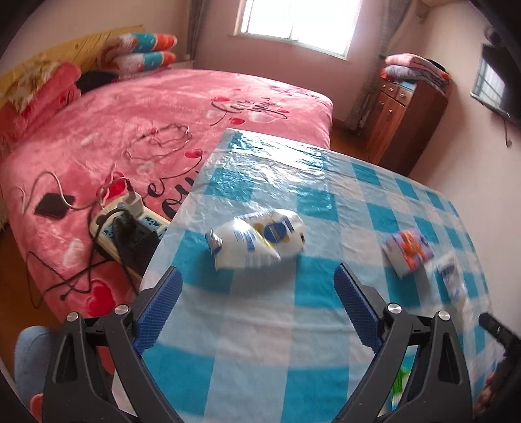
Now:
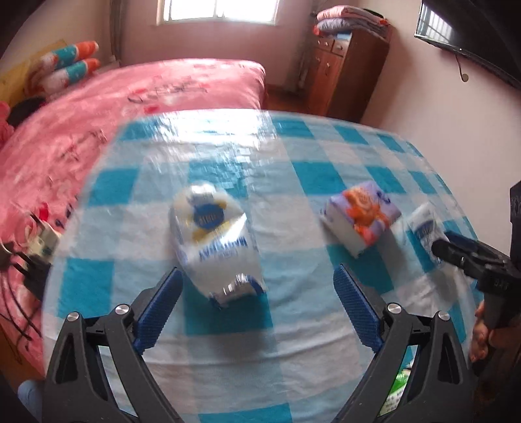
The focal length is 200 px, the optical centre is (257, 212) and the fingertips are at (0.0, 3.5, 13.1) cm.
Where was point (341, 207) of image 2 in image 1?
[398, 241]
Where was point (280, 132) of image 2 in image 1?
[357, 176]
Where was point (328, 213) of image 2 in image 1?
[389, 244]
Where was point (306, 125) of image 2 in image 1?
[376, 174]
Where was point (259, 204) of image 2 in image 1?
[345, 229]
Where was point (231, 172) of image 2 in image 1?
[327, 200]
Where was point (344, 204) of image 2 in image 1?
[401, 240]
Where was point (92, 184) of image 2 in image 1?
[210, 177]
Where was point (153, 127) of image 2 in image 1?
[260, 145]
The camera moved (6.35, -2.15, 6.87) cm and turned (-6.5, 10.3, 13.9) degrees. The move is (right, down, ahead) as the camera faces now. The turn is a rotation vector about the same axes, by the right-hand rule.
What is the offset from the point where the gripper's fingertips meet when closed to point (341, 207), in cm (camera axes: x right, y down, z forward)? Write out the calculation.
Same point in image 1: (398, 241)
Lens distortion: significant, but it mostly cancels in the depth
Corrected for the turn = (398, 241) rotated by (6.5, -10.3, -13.9) degrees = (350, 189)
Parallax in y = 189 - 207 = -18 px
Pixels from centre = 189 - 212 = -23 px
Depth = (focal length * move down - pixels from centre * move ahead) / parallax = (200 * (-2.15) - (-23) * 6.87) / (-18) = (-430 - (-158.01)) / (-18) = -271.99 / (-18) = 15.1 cm
Right of the camera ≈ 6.7 cm
Down from the camera ≈ -0.5 cm
Offset = (right, down, depth) - fingertips = (6.7, -0.5, 15.1) - (0.0, 3.5, 13.1) = (6.7, -4.0, 2.0) cm
Would the fingertips close on that exact spot? no
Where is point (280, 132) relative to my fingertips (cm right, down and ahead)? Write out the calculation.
Same point in image 1: (357, 176)
Lens distortion: too large to triangulate
Depth by eye ≈ 26.4 cm
Right of the camera ≈ 3.2 cm
Down from the camera ≈ -11.3 cm
Offset = (right, down, depth) - fingertips = (3.2, -11.3, 26.4) - (0.0, 3.5, 13.1) = (3.2, -14.8, 13.3) cm
Would the fingertips close on that exact spot? no
